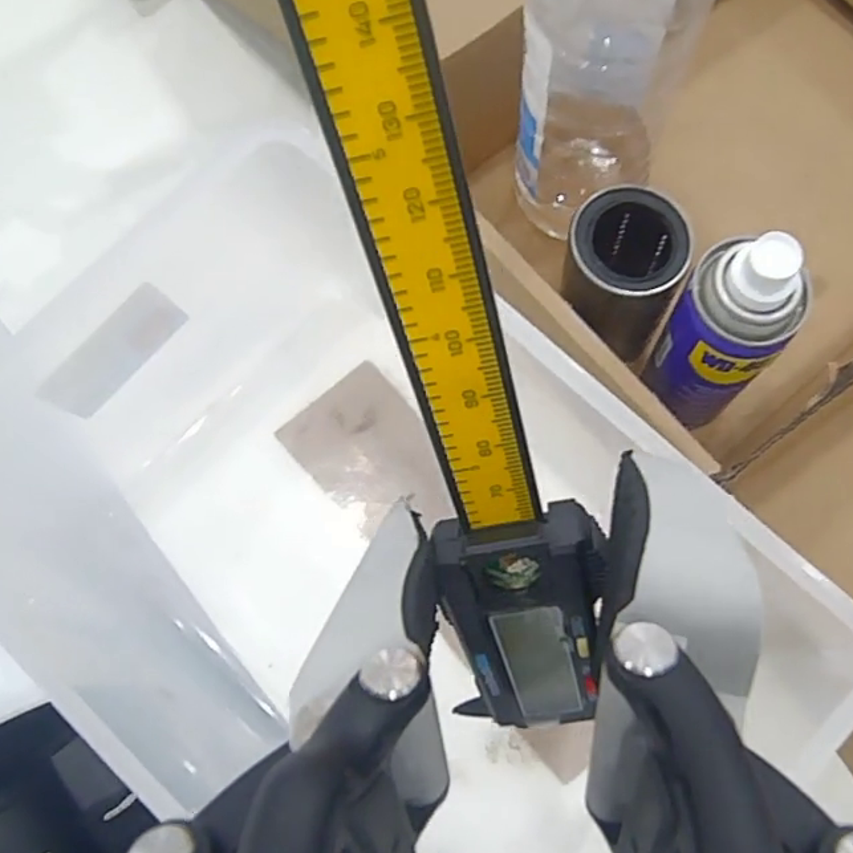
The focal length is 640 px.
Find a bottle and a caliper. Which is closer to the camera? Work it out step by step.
Bottle: pixel (602, 47), depth ≈ 21.3 cm
Caliper: pixel (414, 222), depth ≈ 8.5 cm
Comparison: 8.5 < 21.3
Closer to the camera: caliper
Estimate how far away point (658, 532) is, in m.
0.10
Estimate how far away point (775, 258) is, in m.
0.20
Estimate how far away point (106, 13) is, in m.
0.35
